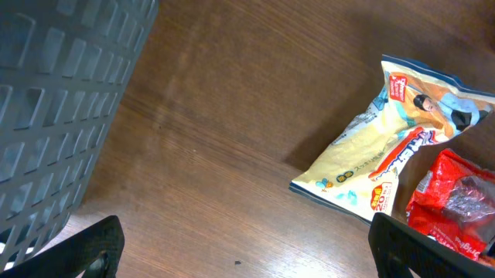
Which side edge of the image is the grey basket at (73, 39) not close to, left or right? -> right
Turned upside down by a half turn, would the image show the yellow snack bag at (425, 108) in its left half? -> yes
